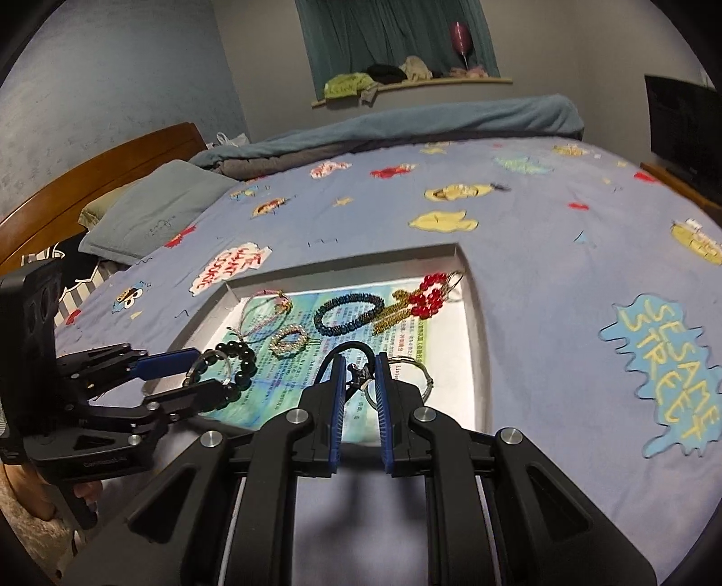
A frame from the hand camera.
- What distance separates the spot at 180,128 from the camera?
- 1271 mm.
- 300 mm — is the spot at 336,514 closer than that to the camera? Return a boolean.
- True
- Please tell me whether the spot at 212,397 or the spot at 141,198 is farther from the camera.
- The spot at 141,198.
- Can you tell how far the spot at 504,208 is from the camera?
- 362 mm.
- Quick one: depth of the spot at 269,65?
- 1625 mm.
